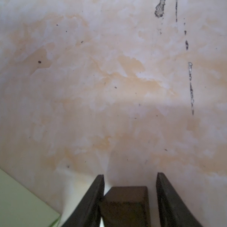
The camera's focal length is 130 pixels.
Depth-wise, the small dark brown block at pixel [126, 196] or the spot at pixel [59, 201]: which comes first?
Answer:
The small dark brown block at pixel [126, 196] is closest.
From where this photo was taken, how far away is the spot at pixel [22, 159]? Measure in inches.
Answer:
That's 5.6 in.
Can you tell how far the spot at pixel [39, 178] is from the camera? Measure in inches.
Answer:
Roughly 5.2 in.
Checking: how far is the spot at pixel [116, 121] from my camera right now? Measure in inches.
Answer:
The spot at pixel [116, 121] sits about 4.5 in away.
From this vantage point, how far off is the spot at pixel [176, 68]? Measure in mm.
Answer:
103 mm or so.
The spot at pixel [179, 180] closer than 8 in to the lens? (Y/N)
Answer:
Y
